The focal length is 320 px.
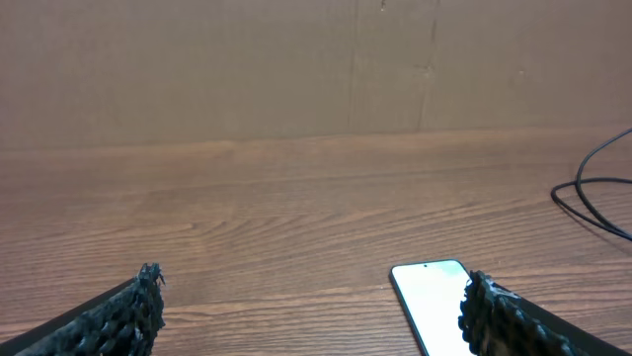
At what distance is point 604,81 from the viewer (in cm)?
65.8

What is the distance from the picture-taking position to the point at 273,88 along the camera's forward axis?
0.580 m

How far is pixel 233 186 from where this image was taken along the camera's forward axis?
1.538 feet

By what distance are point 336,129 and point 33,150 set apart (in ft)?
1.823

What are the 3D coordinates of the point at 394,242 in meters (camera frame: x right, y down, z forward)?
(0.088, 0.073, 0.365)

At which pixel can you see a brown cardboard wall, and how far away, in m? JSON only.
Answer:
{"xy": [295, 68], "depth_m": 0.569}

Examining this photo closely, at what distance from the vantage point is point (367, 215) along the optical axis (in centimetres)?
41.2

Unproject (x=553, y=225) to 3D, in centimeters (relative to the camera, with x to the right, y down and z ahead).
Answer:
(29.2, 5.9, 39.2)

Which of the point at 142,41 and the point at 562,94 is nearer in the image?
the point at 142,41

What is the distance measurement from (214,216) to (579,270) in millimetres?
412

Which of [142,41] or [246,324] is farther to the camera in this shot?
[142,41]

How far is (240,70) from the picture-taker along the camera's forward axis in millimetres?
558

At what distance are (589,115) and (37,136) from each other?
1.102 m

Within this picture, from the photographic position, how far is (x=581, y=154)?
22.09 inches

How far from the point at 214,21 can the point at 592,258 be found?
0.601m

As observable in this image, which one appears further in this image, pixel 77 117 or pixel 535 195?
pixel 77 117

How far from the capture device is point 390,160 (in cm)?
54.3

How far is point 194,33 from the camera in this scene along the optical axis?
521 mm
